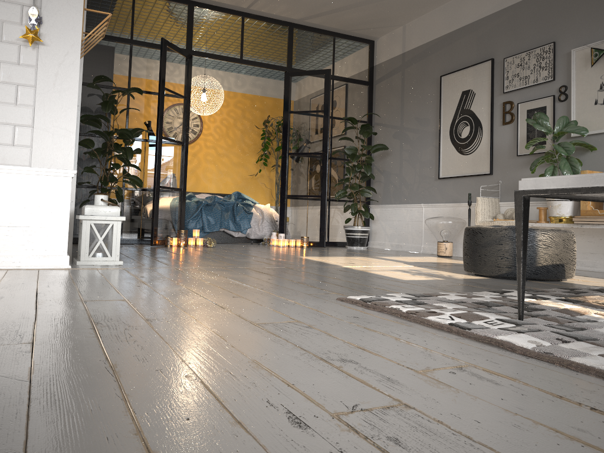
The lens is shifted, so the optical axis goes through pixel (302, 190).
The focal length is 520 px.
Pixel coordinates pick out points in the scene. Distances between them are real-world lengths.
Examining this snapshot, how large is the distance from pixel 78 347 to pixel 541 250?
2.88 meters

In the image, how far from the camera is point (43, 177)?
3.13m

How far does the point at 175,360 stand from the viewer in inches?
47.7

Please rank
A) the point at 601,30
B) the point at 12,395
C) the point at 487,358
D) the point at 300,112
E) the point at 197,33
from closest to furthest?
the point at 12,395 < the point at 487,358 < the point at 601,30 < the point at 197,33 < the point at 300,112

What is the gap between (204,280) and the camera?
281cm

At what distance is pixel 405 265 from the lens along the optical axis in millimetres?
4300

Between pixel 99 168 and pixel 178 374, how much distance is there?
5.23 meters

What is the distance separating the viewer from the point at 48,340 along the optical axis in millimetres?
1366

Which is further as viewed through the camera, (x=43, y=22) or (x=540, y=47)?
(x=540, y=47)

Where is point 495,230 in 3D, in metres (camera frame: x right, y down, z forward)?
(1.27, 0.26, 3.43)

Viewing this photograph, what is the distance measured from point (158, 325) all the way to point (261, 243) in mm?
5304

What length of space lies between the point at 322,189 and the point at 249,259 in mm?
2468

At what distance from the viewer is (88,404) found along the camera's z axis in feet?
3.01

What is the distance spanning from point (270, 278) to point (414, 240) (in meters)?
3.90

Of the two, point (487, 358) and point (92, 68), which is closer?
point (487, 358)

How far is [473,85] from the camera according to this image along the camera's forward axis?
574 centimetres

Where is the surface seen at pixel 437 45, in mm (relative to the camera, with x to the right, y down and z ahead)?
(1654, -1765, 6348)

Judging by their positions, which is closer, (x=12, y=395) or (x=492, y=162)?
(x=12, y=395)

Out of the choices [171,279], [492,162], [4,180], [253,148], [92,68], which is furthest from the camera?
[253,148]

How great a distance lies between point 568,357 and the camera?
4.27ft

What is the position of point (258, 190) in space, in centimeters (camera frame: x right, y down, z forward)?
(-81, 0, 958)

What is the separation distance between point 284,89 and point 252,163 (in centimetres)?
281

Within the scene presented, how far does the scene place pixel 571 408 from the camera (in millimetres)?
981
